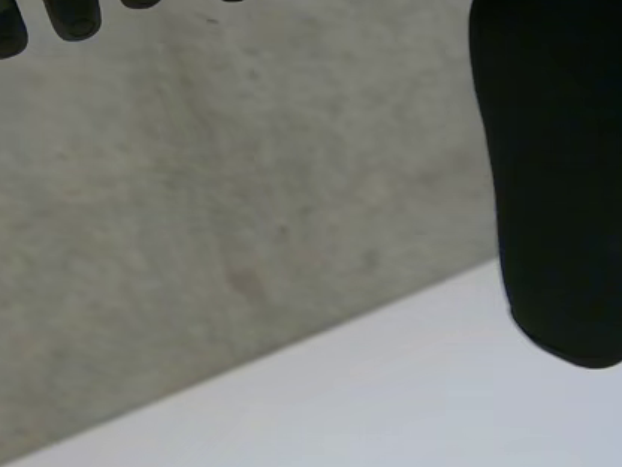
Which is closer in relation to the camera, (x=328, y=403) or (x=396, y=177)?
(x=328, y=403)

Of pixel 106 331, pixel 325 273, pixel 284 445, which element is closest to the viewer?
pixel 284 445

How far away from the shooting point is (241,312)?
0.751 meters

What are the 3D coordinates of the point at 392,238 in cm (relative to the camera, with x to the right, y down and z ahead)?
(11.2, 0.7, 83.8)

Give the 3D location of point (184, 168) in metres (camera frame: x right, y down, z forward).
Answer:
(-0.152, -0.078, 0.693)

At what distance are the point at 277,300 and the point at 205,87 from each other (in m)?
0.286

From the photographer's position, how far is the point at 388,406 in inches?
23.51

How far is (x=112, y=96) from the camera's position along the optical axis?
64.4 centimetres

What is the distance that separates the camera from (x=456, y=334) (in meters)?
0.712

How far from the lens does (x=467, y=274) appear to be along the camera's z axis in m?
0.891

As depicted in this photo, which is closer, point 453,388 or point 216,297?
point 453,388

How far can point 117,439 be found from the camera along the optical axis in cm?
65.4

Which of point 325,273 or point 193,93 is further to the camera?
point 325,273

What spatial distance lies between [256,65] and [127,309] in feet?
1.099

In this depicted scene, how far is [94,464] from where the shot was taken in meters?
0.617

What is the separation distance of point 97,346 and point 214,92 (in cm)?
33.4

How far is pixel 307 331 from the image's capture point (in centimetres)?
79.5

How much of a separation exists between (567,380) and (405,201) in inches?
13.44

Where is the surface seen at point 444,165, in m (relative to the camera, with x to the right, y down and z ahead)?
(0.190, -0.098, 0.860)

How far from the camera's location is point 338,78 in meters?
0.767

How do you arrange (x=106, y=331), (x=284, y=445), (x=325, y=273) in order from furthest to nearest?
1. (x=325, y=273)
2. (x=106, y=331)
3. (x=284, y=445)

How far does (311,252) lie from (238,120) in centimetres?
19.9

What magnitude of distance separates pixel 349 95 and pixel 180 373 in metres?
0.419
